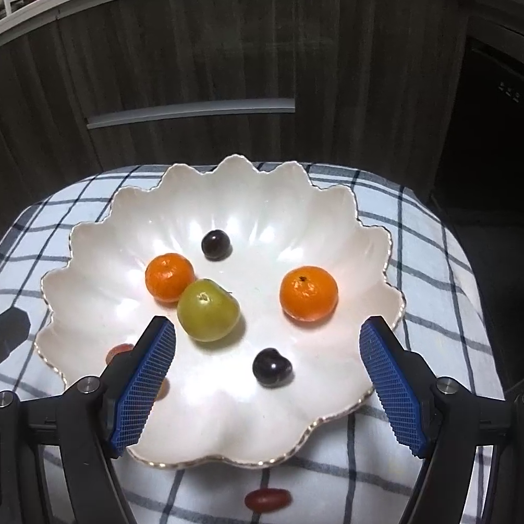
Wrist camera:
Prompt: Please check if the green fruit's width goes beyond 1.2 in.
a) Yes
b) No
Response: a

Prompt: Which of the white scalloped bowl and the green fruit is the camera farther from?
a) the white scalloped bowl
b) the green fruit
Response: a

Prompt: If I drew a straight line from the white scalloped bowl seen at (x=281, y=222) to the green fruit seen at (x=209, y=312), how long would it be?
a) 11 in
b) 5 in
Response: b

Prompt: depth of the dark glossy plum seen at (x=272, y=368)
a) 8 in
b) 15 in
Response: a

